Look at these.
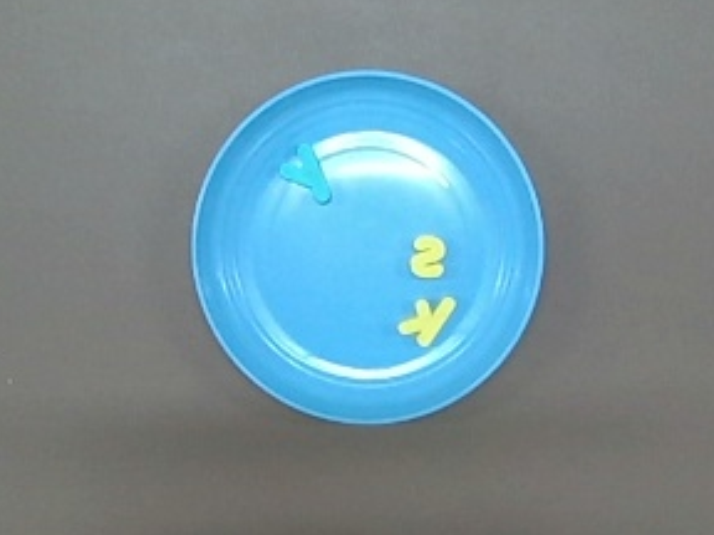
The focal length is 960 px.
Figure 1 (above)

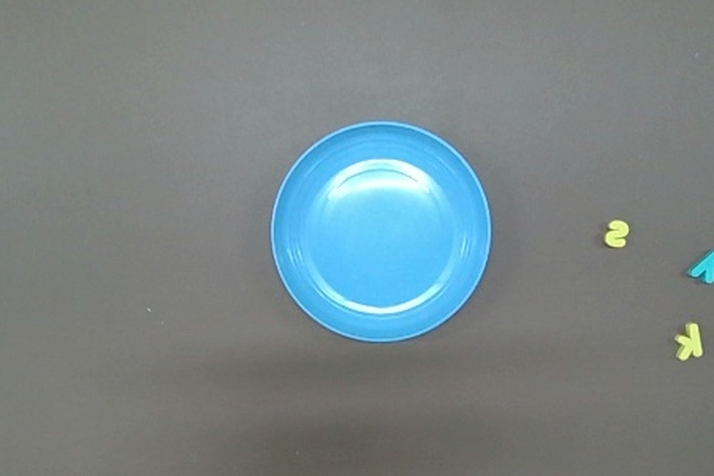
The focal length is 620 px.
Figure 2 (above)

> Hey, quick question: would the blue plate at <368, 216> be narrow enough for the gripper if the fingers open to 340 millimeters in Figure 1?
yes
